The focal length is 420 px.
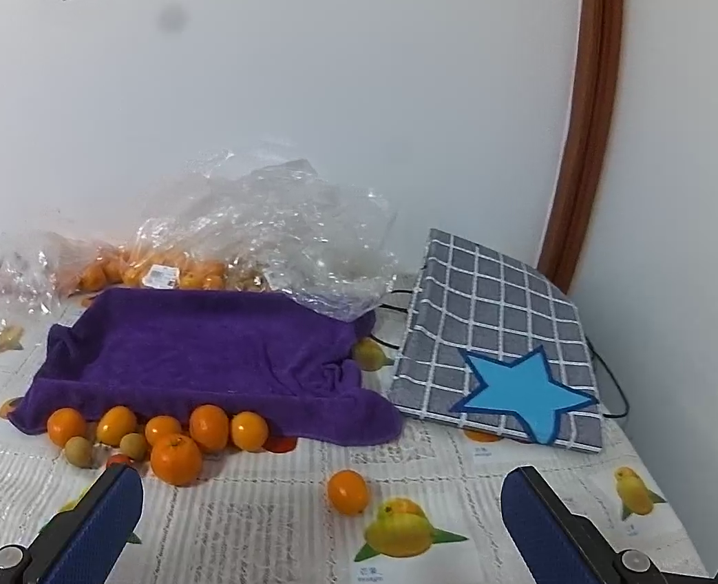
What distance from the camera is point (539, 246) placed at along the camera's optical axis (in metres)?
0.736

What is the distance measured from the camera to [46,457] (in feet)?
0.938

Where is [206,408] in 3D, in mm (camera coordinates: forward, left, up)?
(335, 130, -97)

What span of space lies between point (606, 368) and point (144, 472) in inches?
24.70

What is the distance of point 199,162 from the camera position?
0.614 m

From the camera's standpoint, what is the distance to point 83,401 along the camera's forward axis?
33.4 cm

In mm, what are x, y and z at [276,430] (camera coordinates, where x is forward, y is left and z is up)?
(362, 74, -124)

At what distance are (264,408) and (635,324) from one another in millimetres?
517

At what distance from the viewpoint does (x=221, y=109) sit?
1.902 feet

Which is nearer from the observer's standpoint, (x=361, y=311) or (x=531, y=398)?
(x=531, y=398)

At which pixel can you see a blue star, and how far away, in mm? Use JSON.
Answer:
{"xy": [526, 397], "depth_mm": 417}

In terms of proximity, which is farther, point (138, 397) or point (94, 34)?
point (94, 34)

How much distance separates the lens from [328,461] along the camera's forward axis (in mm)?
345

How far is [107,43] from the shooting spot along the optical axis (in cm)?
49.5

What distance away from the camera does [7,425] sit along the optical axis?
0.304m

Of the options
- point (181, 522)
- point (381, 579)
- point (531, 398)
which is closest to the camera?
point (381, 579)

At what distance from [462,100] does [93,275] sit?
2.075 feet

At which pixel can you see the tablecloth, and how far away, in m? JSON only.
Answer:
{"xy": [259, 567], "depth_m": 0.241}

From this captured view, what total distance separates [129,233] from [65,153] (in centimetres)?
19.0
